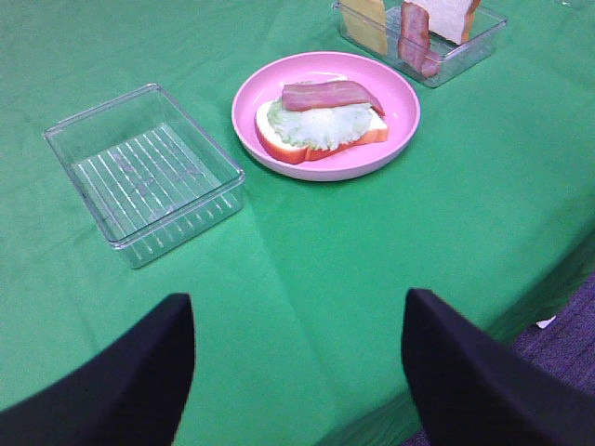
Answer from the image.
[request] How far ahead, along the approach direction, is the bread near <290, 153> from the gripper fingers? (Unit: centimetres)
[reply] 37.2
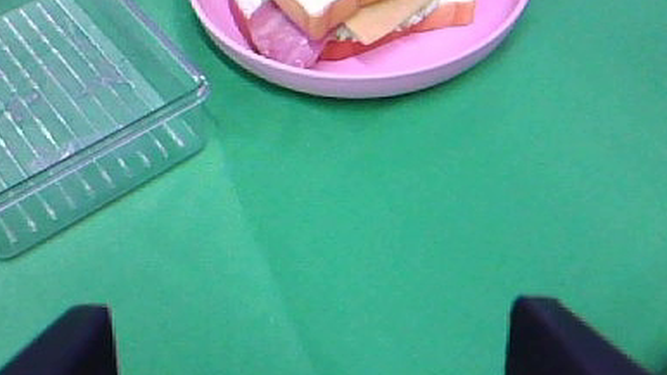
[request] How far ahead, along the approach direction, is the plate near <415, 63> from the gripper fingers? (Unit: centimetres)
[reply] 37.3
